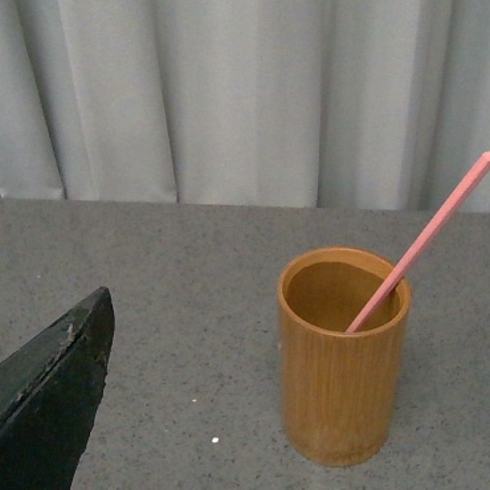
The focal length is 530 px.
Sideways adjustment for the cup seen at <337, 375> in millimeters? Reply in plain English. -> It's 27 millimeters to the right.
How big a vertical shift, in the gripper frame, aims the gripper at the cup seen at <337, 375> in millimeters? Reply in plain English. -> Nudge it 185 millimeters down.
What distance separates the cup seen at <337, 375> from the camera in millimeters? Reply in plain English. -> Close to 312 millimeters.
